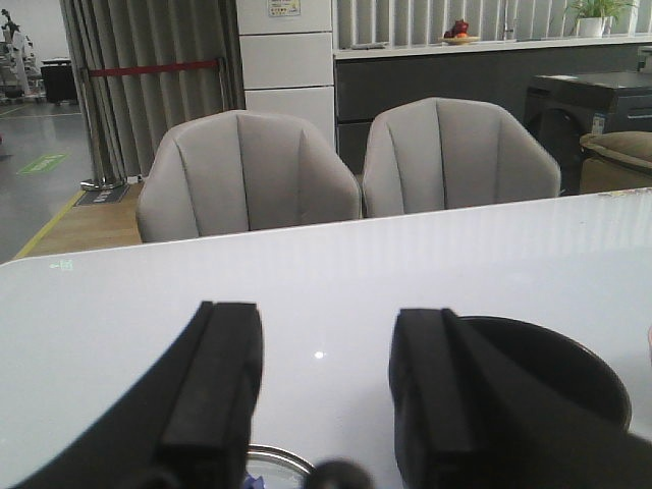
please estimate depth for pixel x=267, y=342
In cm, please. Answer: 59.2 centimetres
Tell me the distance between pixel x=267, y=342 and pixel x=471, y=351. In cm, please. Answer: 52.3 centimetres
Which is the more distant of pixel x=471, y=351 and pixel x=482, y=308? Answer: pixel x=482, y=308
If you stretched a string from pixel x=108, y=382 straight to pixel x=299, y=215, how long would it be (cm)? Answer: 70.8 centimetres
